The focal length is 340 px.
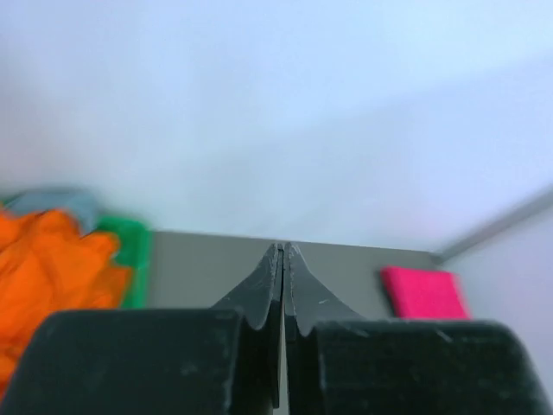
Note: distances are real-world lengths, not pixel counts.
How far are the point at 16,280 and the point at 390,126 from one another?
49.7 cm

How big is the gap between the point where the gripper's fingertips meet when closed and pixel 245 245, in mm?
518

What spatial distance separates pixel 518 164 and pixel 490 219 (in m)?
0.25

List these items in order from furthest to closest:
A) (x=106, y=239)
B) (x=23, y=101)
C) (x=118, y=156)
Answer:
(x=106, y=239) → (x=118, y=156) → (x=23, y=101)

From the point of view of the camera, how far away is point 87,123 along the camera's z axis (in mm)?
371

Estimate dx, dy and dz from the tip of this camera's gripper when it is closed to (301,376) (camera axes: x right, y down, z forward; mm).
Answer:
(2, 9, -94)

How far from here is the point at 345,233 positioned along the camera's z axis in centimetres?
74.0

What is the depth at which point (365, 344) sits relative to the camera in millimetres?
32

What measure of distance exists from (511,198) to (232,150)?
25.43 inches

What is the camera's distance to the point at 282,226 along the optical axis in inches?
25.81

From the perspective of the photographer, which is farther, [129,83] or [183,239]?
[183,239]

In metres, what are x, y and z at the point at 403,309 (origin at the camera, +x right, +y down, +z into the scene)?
(0.258, 0.215, 0.709)

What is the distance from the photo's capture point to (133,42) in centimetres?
30.6

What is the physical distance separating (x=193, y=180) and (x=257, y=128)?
0.427 feet

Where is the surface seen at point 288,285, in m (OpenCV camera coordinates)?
(0.002, 0.022, 0.095)

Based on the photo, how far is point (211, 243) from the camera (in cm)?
62.6

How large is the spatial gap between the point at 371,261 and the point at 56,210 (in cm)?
63.8

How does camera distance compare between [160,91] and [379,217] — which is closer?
[160,91]

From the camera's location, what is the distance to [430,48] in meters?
0.37

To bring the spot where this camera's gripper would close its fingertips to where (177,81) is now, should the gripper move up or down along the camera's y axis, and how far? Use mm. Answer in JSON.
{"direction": "up", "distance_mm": 150}

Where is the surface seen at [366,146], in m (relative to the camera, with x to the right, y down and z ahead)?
(0.126, -0.090, 0.495)

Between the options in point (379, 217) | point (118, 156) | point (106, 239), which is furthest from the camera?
point (379, 217)

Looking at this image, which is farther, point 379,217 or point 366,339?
point 379,217

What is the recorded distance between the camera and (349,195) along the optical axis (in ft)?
1.98

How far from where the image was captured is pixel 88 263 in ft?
1.47

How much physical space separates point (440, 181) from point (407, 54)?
0.32 m

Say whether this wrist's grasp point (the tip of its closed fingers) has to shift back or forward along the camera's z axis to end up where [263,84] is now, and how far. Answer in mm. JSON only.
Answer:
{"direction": "forward", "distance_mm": 221}
